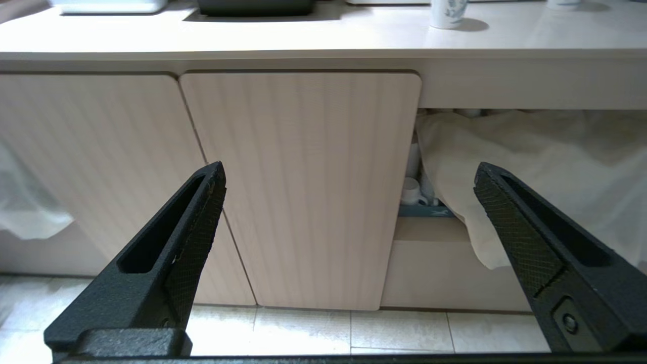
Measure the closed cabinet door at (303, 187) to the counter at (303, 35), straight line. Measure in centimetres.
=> It's about 30.3cm.
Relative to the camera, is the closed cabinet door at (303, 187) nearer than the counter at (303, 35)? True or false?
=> False
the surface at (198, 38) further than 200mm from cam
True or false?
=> True
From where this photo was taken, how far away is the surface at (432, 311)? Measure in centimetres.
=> Maybe 111.9cm.
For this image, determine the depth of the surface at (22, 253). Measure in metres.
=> Depth: 1.170m.
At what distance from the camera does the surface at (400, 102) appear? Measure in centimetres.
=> The depth is 56.5cm.
